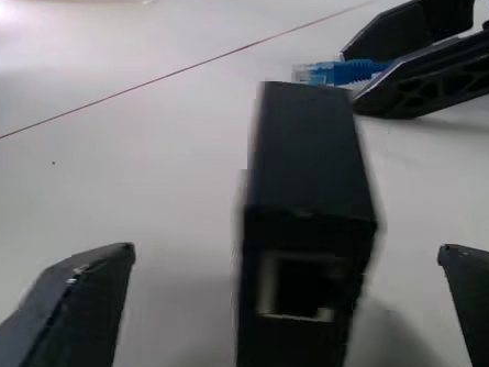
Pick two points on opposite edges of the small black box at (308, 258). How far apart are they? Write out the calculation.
True size ≈ 2.1 cm
Edges: (239, 251), (368, 264)
Size in pixels = √((368 − 239)² + (264 − 251)²) = 130 px
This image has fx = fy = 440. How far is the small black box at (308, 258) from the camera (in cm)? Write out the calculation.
Distance from the camera = focal length × true size ÷ size in pixels = 440 × 2.1 ÷ 130 = 7.1 cm
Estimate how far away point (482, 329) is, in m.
0.083
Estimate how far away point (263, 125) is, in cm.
8.4
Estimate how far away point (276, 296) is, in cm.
7.4
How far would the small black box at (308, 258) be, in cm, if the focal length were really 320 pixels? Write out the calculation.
Distance from the camera = focal length × true size ÷ size in pixels = 320 × 2.1 ÷ 130 = 5.2 cm
